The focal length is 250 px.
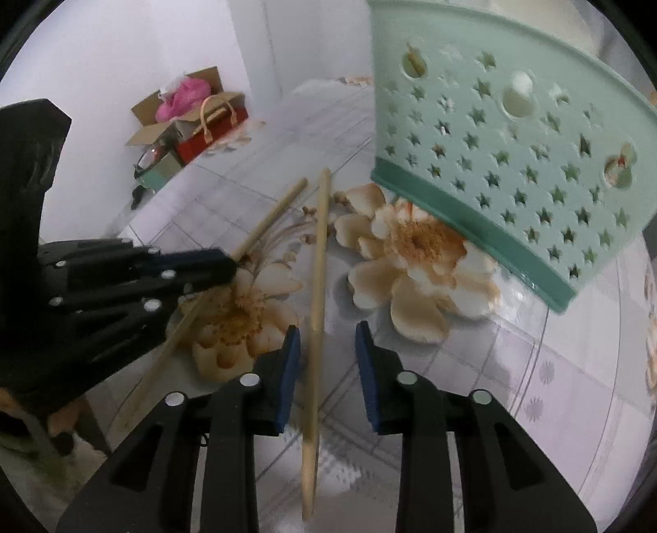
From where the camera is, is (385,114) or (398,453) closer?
(398,453)

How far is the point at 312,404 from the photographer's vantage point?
0.101 metres

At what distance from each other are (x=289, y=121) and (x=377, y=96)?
6.45 inches

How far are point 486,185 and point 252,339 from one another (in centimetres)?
15.1

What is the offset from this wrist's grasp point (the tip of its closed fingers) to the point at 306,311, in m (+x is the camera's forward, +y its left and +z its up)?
(0.003, 0.011, 0.015)

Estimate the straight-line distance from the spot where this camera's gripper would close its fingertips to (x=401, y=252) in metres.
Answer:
0.066

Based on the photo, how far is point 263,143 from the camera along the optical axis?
0.233 m

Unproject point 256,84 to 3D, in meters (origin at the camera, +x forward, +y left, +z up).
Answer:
(0.805, 0.287, 0.767)

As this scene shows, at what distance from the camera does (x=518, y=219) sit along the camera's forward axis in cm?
10.7

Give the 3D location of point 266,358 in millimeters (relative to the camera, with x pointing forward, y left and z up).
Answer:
(91, 23, -34)

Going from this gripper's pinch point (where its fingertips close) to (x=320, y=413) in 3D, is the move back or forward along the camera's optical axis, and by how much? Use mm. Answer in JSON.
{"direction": "back", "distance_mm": 26}

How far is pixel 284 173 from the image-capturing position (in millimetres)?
199

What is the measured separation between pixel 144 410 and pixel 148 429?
0.263 feet

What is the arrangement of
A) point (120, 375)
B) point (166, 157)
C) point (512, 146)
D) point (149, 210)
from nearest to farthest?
point (512, 146), point (120, 375), point (149, 210), point (166, 157)

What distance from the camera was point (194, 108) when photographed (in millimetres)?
789

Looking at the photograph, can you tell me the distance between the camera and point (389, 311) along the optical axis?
0.127 meters

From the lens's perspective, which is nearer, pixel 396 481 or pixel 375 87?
pixel 396 481

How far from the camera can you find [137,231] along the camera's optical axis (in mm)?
192

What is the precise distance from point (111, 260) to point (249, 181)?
134 mm

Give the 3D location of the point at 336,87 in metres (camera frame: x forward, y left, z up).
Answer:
(0.307, -0.016, 0.275)

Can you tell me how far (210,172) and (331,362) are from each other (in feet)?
0.688

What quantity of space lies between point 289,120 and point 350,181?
5.63 inches

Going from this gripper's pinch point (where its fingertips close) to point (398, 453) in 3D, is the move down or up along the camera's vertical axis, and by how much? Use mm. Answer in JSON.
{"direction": "down", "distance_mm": 46}

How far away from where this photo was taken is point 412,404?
64 mm

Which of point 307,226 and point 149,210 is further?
point 149,210

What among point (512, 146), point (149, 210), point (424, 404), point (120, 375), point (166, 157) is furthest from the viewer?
point (166, 157)

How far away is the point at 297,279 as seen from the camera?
145mm
